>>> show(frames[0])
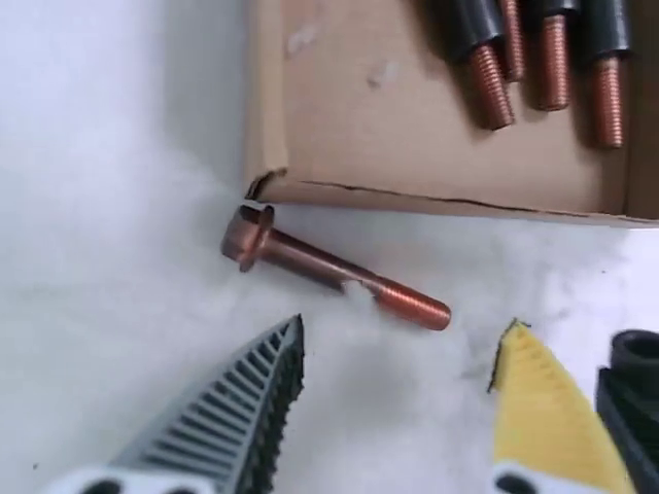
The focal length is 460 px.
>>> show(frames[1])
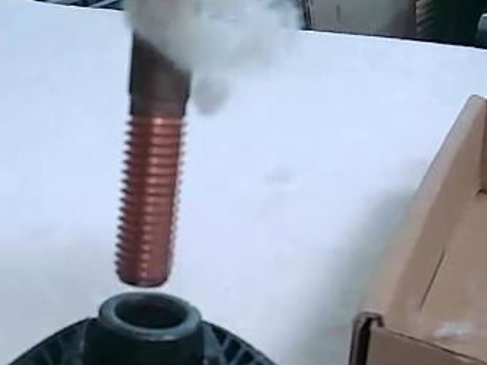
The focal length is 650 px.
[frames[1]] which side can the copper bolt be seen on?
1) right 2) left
2
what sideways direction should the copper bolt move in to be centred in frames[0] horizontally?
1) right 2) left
2
